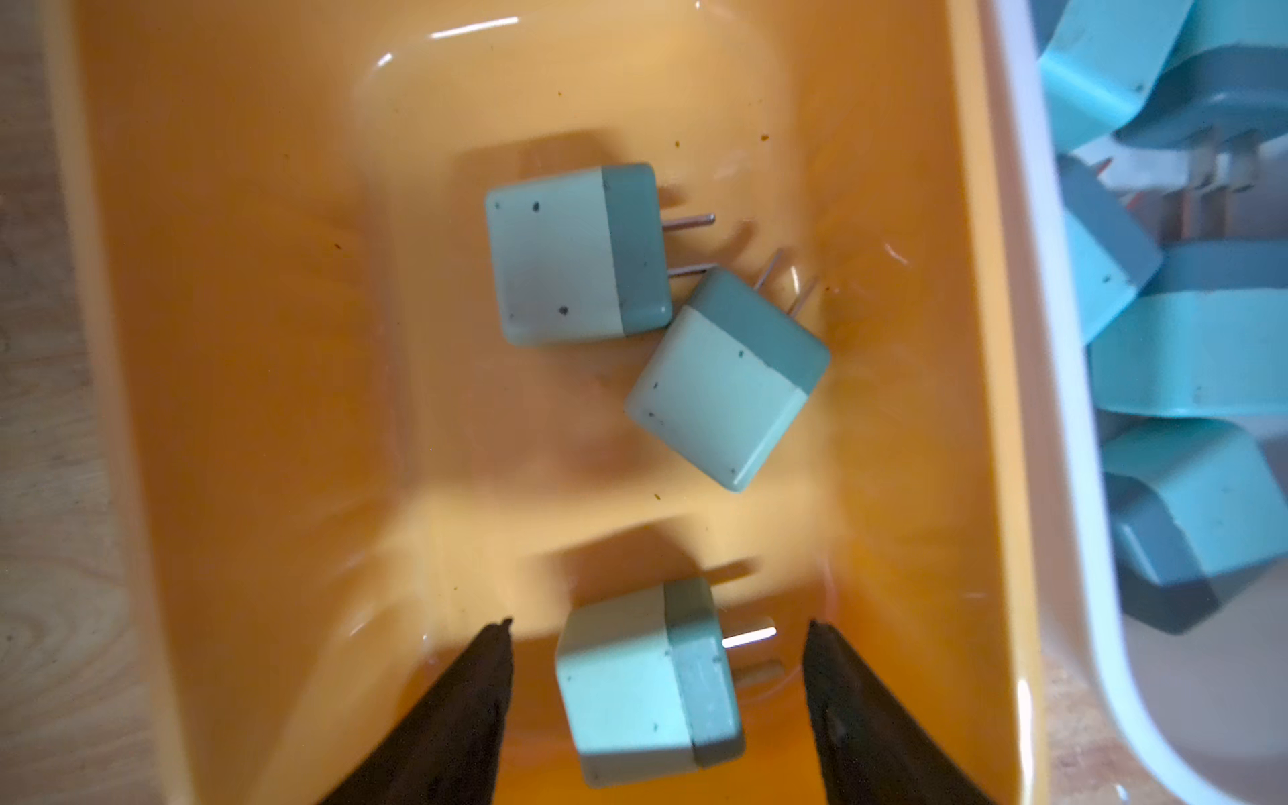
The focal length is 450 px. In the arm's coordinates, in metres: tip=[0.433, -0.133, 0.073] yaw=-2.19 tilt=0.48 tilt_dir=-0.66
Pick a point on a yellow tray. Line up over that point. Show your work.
Yellow tray: pixel (278, 347)
Spot straight below the gripper: (648, 557)
Error right in the image: about -0.090 m
Error up in the image: about 0.060 m
Image right, in the arm's axes = (cos(yaw), sin(yaw)) = (cos(-2.19), sin(-2.19)) = (-0.580, -0.814)
Image up, in the arm's axes = (-sin(yaw), cos(yaw)) = (0.814, -0.580)
Move = error right * image right + error up * image up = -0.090 * (-0.580, -0.814) + 0.060 * (0.814, -0.580) = (0.101, 0.038) m
Target = tip + move = (0.433, -0.133) + (0.101, 0.038) = (0.534, -0.095) m
Length of the move = sqrt(0.101^2 + 0.038^2) = 0.108 m
Lined up before the move (within 0.02 m)? 0.108 >= 0.02, so no
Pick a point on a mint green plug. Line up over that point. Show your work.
Mint green plug: pixel (640, 687)
Spot straight below the gripper: (648, 557)
Error right in the image: about -0.003 m
Error up in the image: about -0.024 m
Image right, in the arm's axes = (cos(yaw), sin(yaw)) = (cos(-2.19), sin(-2.19)) = (-0.580, -0.814)
Image up, in the arm's axes = (-sin(yaw), cos(yaw)) = (0.814, -0.580)
Move = error right * image right + error up * image up = -0.003 * (-0.580, -0.814) + (-0.024) * (0.814, -0.580) = (-0.018, 0.016) m
Target = tip + move = (0.433, -0.133) + (-0.018, 0.016) = (0.415, -0.117) m
Length of the move = sqrt((-0.018)^2 + 0.016^2) = 0.024 m
Lined up before the move (within 0.02 m)? 0.024 >= 0.02, so no
